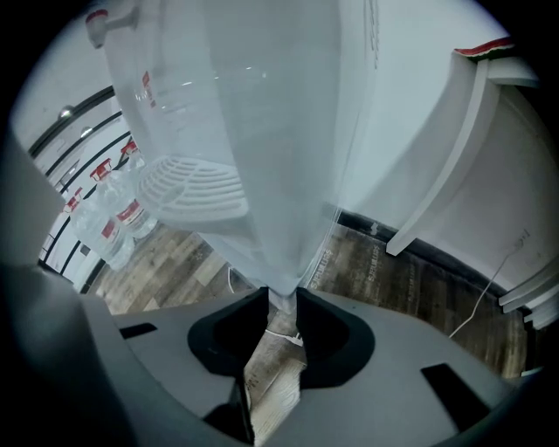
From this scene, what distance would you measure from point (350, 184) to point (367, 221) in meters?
0.176

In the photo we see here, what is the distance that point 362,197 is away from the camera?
1.407 feet

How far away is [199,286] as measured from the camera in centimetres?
44.2

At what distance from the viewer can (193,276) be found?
0.470 meters

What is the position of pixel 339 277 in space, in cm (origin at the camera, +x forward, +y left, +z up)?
(43.9, -21.3, -18.7)

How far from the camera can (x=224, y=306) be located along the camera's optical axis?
68 millimetres

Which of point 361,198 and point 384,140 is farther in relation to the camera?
point 361,198

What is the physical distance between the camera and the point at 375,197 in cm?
40.0

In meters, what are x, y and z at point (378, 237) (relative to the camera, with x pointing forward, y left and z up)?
(0.494, -0.425, -0.047)

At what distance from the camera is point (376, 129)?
26.0 centimetres

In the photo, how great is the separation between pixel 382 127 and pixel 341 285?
1.666 ft

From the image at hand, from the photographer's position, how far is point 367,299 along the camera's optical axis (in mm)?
377

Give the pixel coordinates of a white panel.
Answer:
(288, 175)

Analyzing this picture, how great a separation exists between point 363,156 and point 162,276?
0.927 m

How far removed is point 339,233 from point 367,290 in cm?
25.7

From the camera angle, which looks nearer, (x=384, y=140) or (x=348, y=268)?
(x=384, y=140)

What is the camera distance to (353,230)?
54.9 cm

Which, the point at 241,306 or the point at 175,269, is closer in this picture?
the point at 241,306
